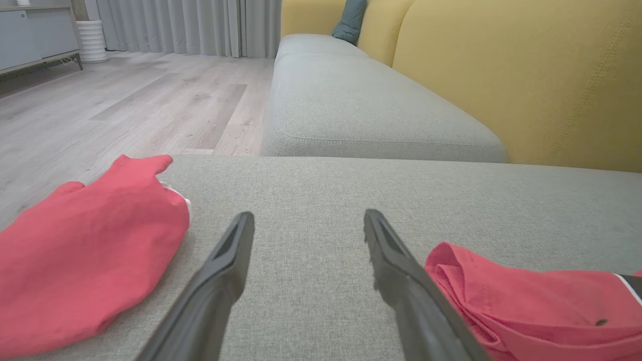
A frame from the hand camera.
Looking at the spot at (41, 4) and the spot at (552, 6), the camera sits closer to the spot at (552, 6).
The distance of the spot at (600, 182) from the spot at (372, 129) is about three hundred eighty-five millimetres.
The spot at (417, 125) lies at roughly six hundred forty-six millimetres from the camera.
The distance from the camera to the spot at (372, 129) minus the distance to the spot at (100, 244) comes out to four hundred thirty-five millimetres.
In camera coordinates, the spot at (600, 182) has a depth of four hundred twenty millimetres.
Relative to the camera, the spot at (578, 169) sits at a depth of four hundred eighty-six millimetres.
